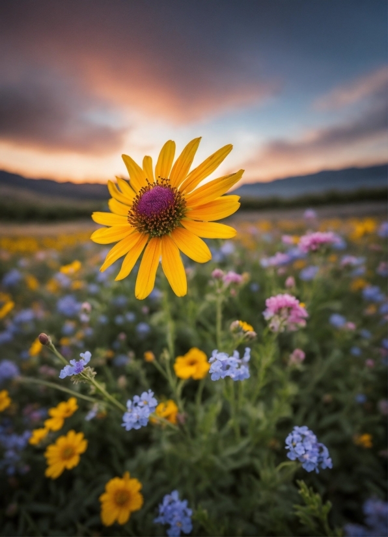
<question>The flower cluster seen at (307, 450) is less than 20 centimetres from camera, true?</question>
<answer>Yes</answer>
<question>Any idea how far the flower cluster seen at (307, 450) is from the yellow petal seen at (173, 266)?</question>
<answer>That's roughly 8.4 centimetres.</answer>
<question>What's the depth to the flower disc florets?</question>
<answer>12.9 centimetres from the camera.</answer>
